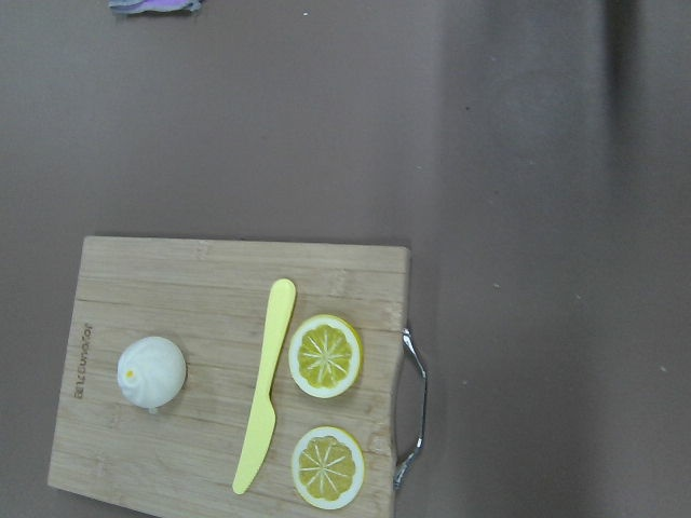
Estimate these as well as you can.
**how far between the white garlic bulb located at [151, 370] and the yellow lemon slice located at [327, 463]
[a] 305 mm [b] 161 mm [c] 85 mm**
b

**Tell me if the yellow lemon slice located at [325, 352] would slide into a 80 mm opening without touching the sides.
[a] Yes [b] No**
a

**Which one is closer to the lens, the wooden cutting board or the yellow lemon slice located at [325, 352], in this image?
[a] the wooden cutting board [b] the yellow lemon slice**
b

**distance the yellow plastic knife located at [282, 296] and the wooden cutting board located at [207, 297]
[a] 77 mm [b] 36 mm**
a

